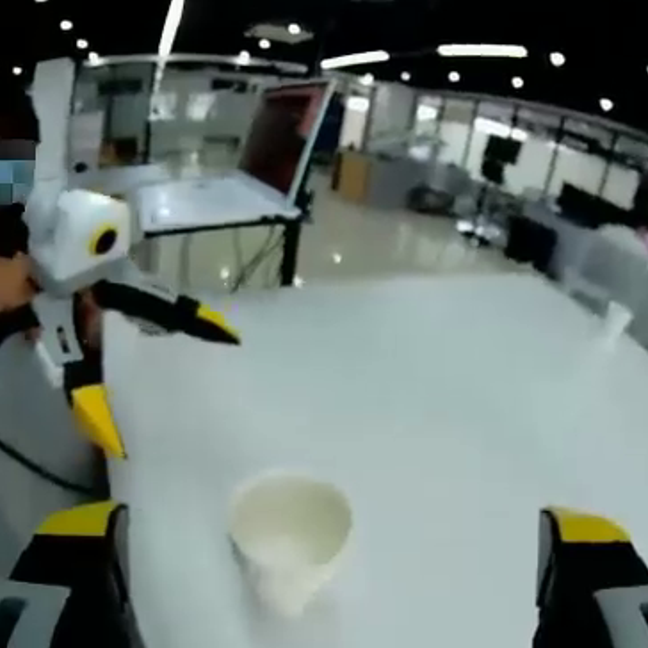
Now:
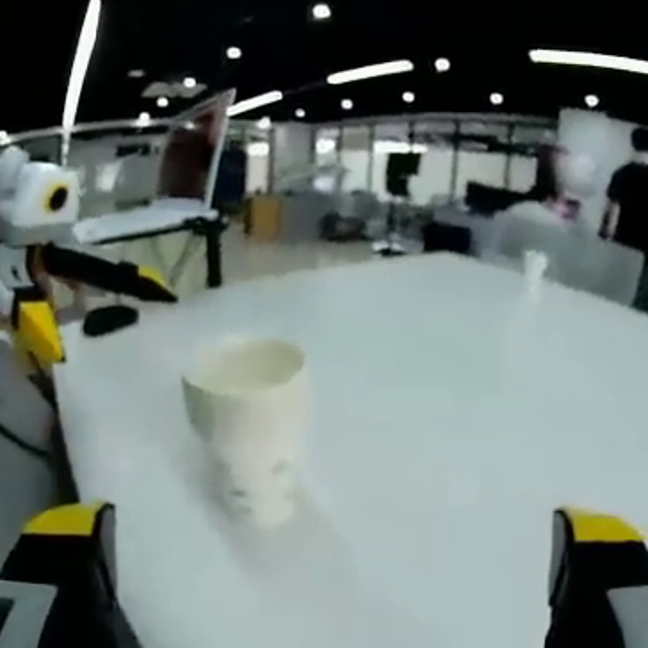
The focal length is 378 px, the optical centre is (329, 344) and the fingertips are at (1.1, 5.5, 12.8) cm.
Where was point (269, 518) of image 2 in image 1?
[295, 609]
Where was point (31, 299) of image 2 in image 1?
[82, 384]
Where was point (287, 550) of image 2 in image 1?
[309, 640]
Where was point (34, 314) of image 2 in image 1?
[87, 402]
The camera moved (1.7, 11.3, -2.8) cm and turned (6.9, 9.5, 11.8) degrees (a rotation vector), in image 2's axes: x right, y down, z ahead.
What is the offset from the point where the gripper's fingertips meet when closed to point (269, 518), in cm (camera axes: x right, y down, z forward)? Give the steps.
Match in image 1: (295, 609)
Lens distortion: too large to triangulate
Depth by eye ≈ 23.4 cm
Right of the camera ≈ -4.0 cm
Down from the camera ≈ 11.8 cm
Offset = (right, down, depth) − fingertips = (-4.0, 11.8, 23.4) − (1.1, 5.5, 12.8) = (-5.1, 6.3, 10.6) cm
Would closing now pinch that exact spot? no
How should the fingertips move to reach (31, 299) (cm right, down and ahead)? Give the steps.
Match in image 1: (82, 384)
Lens distortion: too large to triangulate
Depth by eye ≈ 18.8 cm
Right of the camera ≈ -19.4 cm
Down from the camera ≈ -2.9 cm
Offset = (right, down, depth) − fingertips = (-19.4, -2.9, 18.8) − (1.1, 5.5, 12.8) = (-20.5, -8.4, 6.0) cm
Would closing now pinch that exact spot? no
